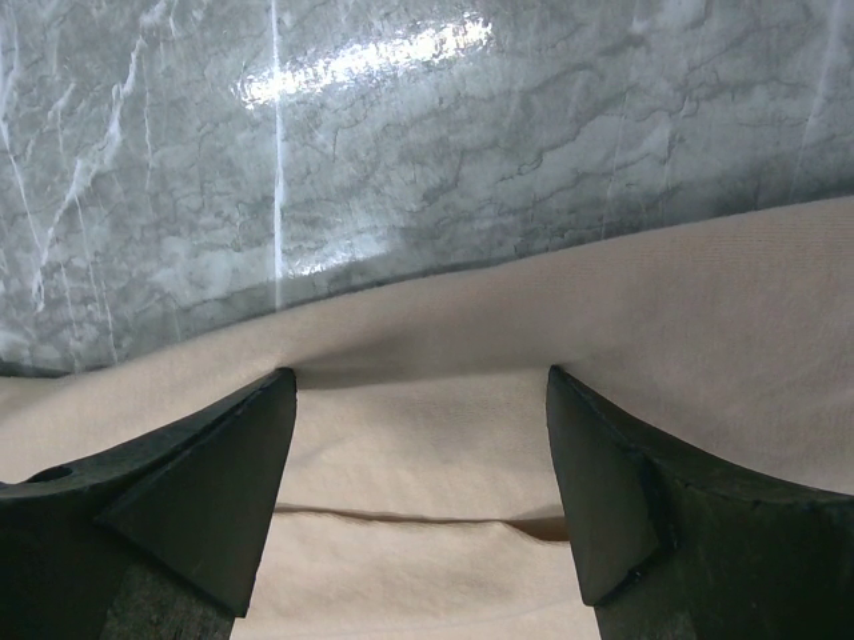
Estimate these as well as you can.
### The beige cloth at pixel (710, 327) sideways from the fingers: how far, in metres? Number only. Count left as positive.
-0.072

